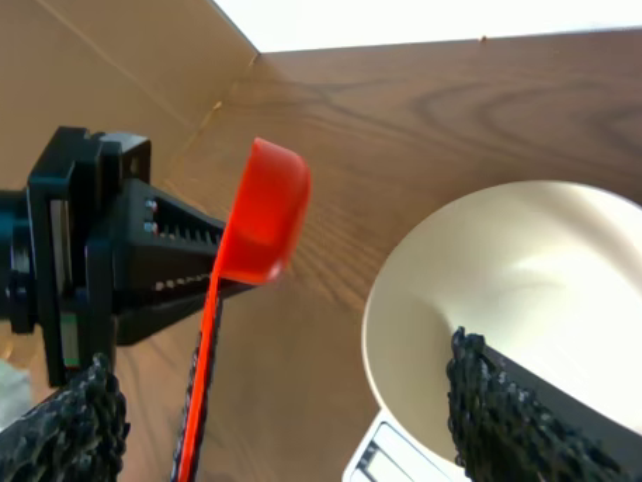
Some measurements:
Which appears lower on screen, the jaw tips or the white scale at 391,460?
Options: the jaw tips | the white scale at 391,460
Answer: the white scale at 391,460
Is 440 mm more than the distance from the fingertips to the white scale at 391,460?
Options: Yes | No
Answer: Yes
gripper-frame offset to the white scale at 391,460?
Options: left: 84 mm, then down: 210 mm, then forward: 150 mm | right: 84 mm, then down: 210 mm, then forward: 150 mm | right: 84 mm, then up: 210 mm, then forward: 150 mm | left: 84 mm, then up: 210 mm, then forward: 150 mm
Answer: right: 84 mm, then down: 210 mm, then forward: 150 mm
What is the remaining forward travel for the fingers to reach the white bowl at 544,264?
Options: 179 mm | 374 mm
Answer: 179 mm
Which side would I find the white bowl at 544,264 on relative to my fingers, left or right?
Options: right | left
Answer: right
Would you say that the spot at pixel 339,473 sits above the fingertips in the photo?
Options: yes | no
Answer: no
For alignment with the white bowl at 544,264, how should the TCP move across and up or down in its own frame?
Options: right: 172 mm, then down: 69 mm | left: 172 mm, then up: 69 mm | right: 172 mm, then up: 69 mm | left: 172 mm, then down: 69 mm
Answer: right: 172 mm, then down: 69 mm
